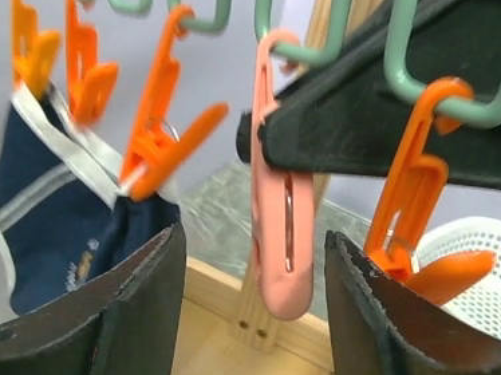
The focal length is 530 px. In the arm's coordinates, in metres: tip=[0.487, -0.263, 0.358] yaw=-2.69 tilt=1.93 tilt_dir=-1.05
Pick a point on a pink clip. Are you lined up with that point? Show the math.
Pink clip: at (281, 196)
Spot straight below the gripper: (254, 241)
Gap right in the image ≈ 0.004 m
Gap up in the image ≈ -0.002 m
Image right, in the arm's axes = (cos(yaw), sin(yaw)) = (cos(-2.69), sin(-2.69)) = (-0.900, -0.436)
Image up, in the arm's axes = (-sin(yaw), cos(yaw)) = (0.436, -0.900)
Move = gap right * image right + gap up * image up = 0.004 * (-0.900, -0.436) + (-0.002) * (0.436, -0.900) = (-0.004, 0.000) m
Goal = tip + move = (0.487, -0.263) + (-0.004, 0.000) = (0.483, -0.263) m
Length of the move = sqrt((-0.004)^2 + 0.000^2) = 0.004 m
Lined up (within 0.02 m)? 0.004 < 0.02, so yes
